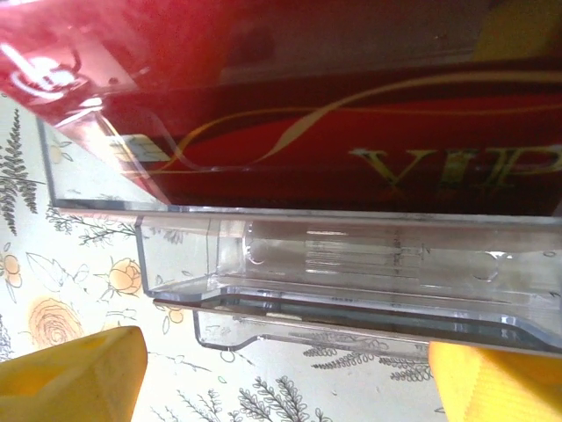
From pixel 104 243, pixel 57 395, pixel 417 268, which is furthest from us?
pixel 104 243

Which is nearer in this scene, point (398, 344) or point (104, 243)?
point (398, 344)

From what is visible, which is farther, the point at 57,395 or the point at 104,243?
the point at 104,243

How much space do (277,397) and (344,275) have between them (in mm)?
59

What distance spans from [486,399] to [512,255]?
0.149ft

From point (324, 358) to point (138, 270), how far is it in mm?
87

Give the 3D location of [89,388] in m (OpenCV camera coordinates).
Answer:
(-0.039, 0.036, 0.068)

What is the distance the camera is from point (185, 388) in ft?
0.492

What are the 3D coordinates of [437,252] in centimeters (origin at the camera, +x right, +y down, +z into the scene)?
(4.8, 1.3, 10.6)

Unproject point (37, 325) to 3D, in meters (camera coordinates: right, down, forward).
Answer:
(-0.127, 0.059, 0.175)

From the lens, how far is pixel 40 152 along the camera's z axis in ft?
0.523

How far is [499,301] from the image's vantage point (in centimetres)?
10.1

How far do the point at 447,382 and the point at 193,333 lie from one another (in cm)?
10.0

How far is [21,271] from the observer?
0.173m

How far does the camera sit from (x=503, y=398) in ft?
0.211

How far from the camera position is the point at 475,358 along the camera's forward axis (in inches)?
2.88

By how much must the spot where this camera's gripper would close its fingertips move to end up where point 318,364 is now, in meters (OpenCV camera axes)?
(0.012, 0.022, 0.036)

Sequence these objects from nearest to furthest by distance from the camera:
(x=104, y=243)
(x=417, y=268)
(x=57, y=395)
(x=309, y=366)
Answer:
(x=57, y=395), (x=417, y=268), (x=309, y=366), (x=104, y=243)

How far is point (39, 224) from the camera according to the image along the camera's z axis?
0.165 m

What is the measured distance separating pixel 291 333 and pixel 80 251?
0.106 m

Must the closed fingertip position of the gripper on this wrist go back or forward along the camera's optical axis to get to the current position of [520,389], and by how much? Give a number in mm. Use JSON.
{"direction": "back", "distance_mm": 33}

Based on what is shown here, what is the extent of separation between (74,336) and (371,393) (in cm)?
14.2

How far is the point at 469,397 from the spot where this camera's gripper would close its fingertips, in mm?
44

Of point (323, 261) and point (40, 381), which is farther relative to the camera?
point (323, 261)

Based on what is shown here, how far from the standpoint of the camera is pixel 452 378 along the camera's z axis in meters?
0.083

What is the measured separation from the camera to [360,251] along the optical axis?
11.7 cm

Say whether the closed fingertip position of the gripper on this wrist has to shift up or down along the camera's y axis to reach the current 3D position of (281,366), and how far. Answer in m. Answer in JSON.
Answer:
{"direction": "down", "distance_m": 0.025}
